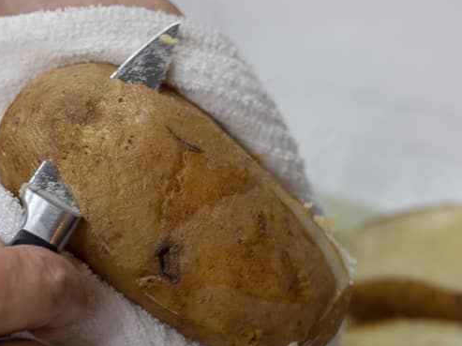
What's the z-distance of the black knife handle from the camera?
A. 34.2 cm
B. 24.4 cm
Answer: A.
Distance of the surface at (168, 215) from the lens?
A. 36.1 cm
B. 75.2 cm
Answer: A.
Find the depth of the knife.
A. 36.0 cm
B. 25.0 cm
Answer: A.
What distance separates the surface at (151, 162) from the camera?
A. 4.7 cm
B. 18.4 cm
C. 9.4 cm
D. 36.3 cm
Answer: D.
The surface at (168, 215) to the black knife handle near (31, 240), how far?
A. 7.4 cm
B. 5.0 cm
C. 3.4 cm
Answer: B.
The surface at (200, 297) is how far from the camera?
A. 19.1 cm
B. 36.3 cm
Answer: B.
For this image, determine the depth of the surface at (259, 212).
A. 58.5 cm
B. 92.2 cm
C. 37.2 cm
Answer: C.
